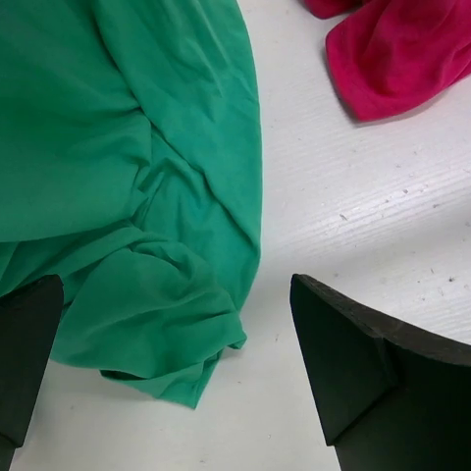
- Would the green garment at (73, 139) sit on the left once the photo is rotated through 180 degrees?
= no
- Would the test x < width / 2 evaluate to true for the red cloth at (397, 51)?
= no
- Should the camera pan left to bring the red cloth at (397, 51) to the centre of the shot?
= no
